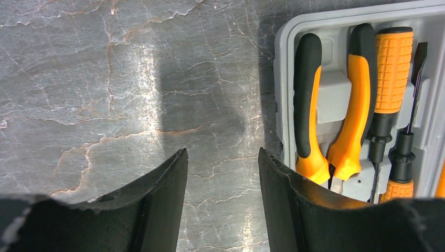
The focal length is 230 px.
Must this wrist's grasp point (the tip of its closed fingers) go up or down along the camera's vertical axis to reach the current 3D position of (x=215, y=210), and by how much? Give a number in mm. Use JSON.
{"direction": "down", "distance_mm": 53}

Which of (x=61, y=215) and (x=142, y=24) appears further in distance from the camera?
(x=142, y=24)

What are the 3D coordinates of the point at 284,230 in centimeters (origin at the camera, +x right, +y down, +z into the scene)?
(2.2, 3.8, 8.4)

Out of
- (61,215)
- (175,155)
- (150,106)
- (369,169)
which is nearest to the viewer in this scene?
(61,215)

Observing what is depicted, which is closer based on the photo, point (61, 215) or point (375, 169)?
point (61, 215)

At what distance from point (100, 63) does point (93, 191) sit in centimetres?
9.5

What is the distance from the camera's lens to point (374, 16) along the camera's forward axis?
13.3 centimetres

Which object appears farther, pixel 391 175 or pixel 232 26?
pixel 391 175

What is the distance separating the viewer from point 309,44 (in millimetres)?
136

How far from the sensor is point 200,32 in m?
0.144

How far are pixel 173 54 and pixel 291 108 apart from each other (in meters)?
0.083

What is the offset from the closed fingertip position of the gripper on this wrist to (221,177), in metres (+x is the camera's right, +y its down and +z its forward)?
(-0.002, 0.022, 0.033)

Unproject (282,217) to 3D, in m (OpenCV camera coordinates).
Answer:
(0.021, 0.034, 0.086)

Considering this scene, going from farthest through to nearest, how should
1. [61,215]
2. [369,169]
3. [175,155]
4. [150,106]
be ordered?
[369,169]
[150,106]
[175,155]
[61,215]

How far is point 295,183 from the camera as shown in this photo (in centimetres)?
8.9

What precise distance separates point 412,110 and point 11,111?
276 mm

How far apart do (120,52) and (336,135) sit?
16.1 cm

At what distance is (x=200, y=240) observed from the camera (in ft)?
0.659

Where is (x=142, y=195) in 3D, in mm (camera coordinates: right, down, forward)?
(-29, 23, 77)

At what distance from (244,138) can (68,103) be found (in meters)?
0.121

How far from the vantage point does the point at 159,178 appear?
0.094m

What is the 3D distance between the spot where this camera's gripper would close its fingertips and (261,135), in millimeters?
40

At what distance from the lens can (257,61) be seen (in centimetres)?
15.5

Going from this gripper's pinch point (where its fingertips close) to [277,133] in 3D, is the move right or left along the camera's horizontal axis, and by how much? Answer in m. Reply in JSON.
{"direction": "right", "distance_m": 0.040}

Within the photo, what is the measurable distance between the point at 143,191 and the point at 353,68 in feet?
0.482

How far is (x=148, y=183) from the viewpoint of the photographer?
0.290 feet

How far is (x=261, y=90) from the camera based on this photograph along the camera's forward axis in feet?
0.533
